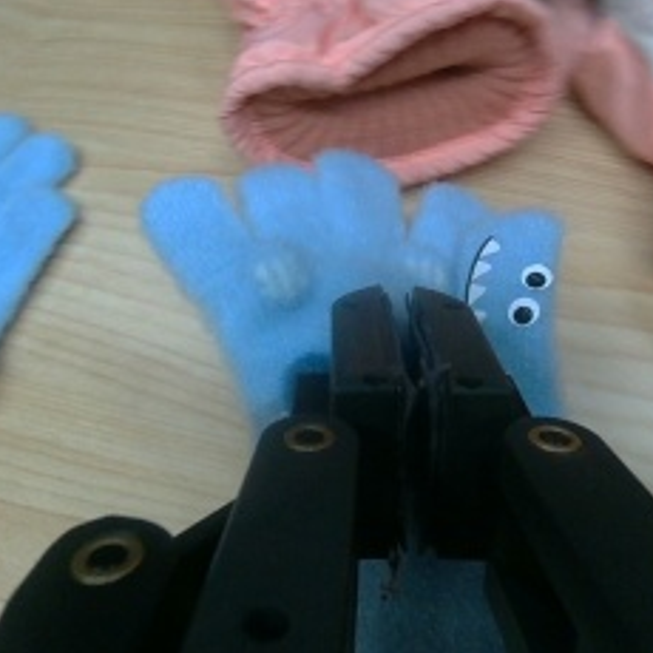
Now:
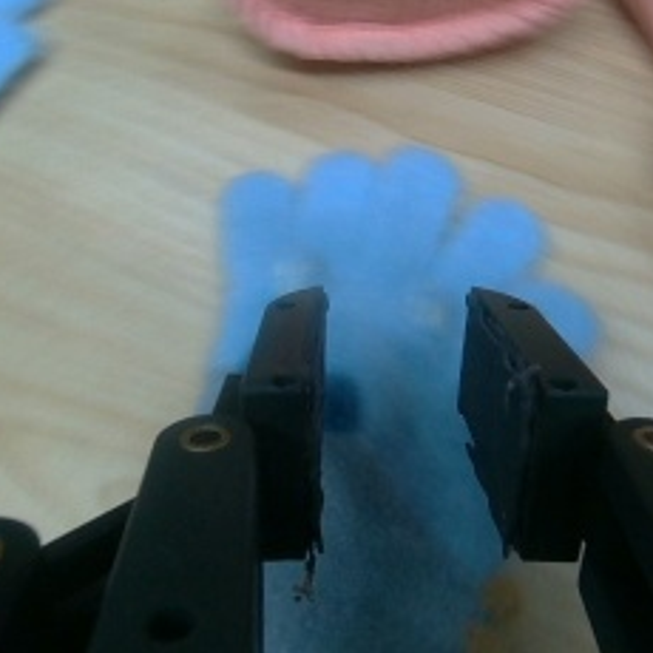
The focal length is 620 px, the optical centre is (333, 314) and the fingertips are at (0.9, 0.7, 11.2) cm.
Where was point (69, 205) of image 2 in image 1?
[128, 353]
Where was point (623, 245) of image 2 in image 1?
[623, 329]
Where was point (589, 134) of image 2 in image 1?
[577, 231]
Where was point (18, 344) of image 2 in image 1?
[103, 489]
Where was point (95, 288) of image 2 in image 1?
[164, 427]
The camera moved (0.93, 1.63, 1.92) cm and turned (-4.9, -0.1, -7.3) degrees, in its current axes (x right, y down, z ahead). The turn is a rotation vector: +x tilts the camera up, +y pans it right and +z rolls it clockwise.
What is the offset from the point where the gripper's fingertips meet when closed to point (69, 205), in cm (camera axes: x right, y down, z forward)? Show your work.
Same point in image 1: (128, 353)
Lens distortion: small
Without the rotation = (128, 353) rotated by (4.9, 0.1, 7.3) degrees = (129, 274)
Shift in y = 274 − 205 = 69 px
Pixels from centre = 274 − 314 = -40 px
Depth = (focal length × move down − pixels from centre × move ahead) ÷ shift = (620 × 1.63 − (-40) × 1.92) ÷ 69 = (1010.6 − (-76.8)) ÷ 69 = 1087.4 ÷ 69 = 15.8 cm
Right of the camera = (x − centre x) × depth ÷ focal length = (69 − 333) × 15.8 ÷ 620 = -6.7 cm
Down from the camera = (y − centre y) × depth ÷ focal length = (205 − 314) × 15.8 ÷ 620 = -2.8 cm
From the fingertips = (right, down, depth) − fingertips = (-6.7, -2.8, 15.8) − (0.9, 0.7, 11.2) = (-7.6, -3.5, 4.6) cm
Would closing now pinch that exact spot? no
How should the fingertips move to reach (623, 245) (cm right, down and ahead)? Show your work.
Same point in image 1: (623, 329)
Lens distortion: small
Without the rotation = (623, 329) rotated by (4.9, 0.1, 7.3) degrees = (623, 313)
Shift in y = 313 − 245 = 68 px
Pixels from centre = 313 − 314 = -1 px
Depth = (focal length × move down − pixels from centre × move ahead) ÷ shift = (620 × 1.63 − (-1) × 1.92) ÷ 68 = (1010.6 − (-1.92)) ÷ 68 = 1012.52 ÷ 68 = 14.9 cm
Right of the camera = (x − centre x) × depth ÷ focal length = (623 − 333) × 14.9 ÷ 620 = 7.0 cm
Down from the camera = (y − centre y) × depth ÷ focal length = (245 − 314) × 14.9 ÷ 620 = -1.7 cm
From the fingertips = (right, down, depth) − fingertips = (7.0, -1.7, 14.9) − (0.9, 0.7, 11.2) = (6.1, -2.4, 3.7) cm
Would closing now pinch that exact spot? no
